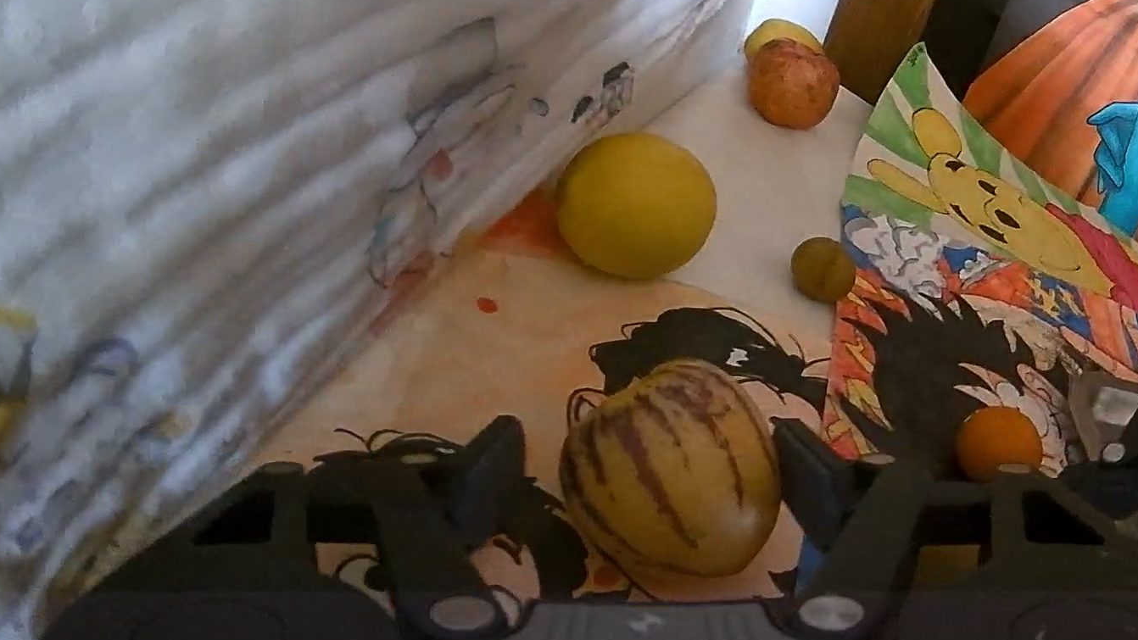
> Given that the round yellow lemon-like fruit at (636, 205) won't move, must the small orange citrus at (1001, 442) go left or right to reach it?
[a] left
[b] right
a
> Please say whether the small olive-brown round fruit at (822, 269) appears left or right of the small orange citrus at (1001, 442) in the photo.
[a] left
[b] right
a
> Compared to the small orange citrus at (1001, 442), does the reddish-orange mottled apple at (793, 85) lie to the left or the right in this wrist-camera image?
[a] right
[b] left
b
